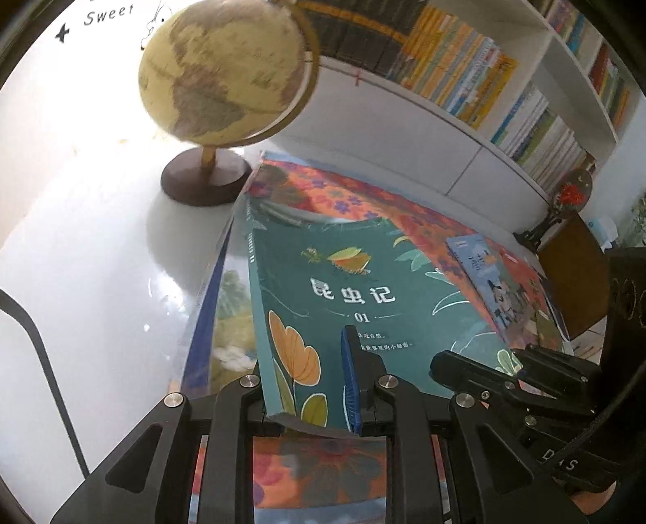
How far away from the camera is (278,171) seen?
356mm

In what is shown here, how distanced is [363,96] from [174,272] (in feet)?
1.44

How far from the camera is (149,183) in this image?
0.909ft

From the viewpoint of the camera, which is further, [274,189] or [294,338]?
[274,189]

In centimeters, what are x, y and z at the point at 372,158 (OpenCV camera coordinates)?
(10.9, -22.7, 51.3)

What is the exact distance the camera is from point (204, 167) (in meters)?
0.30

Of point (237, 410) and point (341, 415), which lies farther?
point (341, 415)

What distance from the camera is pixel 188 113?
0.567 feet

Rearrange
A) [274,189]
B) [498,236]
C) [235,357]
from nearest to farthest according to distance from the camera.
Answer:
1. [235,357]
2. [274,189]
3. [498,236]

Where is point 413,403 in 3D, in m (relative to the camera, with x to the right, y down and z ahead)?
(0.028, 0.044, 0.066)

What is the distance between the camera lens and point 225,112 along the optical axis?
185 mm

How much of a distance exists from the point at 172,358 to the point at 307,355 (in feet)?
0.45

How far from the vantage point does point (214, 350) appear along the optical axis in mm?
151

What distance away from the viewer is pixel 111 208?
23.2 centimetres

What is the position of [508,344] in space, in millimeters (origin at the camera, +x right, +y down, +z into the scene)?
(294, 128, 305)

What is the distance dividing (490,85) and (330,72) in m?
0.37

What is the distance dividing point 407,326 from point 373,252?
0.08 metres

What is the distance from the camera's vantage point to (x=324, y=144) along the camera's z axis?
1.611 feet

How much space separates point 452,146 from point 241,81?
0.48 meters

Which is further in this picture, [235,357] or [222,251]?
[222,251]

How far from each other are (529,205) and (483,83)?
0.39 meters

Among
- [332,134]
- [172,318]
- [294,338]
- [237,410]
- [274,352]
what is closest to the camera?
[237,410]

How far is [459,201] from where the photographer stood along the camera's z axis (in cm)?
58.8
